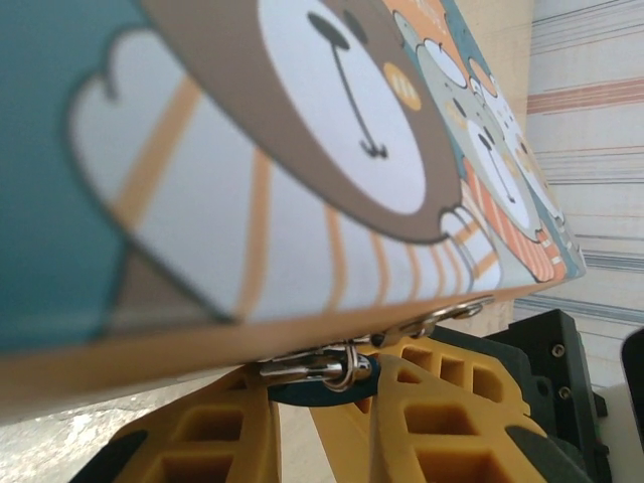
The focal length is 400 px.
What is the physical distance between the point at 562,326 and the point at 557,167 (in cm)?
51.2

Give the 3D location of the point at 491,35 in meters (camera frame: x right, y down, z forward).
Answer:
(0.180, -0.214, 0.407)

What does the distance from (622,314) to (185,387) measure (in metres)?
0.596

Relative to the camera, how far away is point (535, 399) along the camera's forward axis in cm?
13.4

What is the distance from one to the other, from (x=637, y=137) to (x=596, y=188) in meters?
0.077

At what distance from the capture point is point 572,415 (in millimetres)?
134

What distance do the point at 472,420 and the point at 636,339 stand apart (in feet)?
0.280

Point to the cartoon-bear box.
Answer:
(333, 161)

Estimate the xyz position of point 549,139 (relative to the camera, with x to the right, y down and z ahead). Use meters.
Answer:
(0.340, -0.150, 0.575)

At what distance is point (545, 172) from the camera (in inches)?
22.88

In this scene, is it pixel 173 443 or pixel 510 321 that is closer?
pixel 173 443

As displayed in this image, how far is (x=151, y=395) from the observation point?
156 millimetres

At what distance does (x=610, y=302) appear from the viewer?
539 mm

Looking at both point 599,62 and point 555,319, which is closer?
point 555,319

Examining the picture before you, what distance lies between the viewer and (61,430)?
5.20 inches

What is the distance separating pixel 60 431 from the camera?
0.132 meters

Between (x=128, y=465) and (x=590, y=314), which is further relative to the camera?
(x=590, y=314)

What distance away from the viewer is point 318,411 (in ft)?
0.409
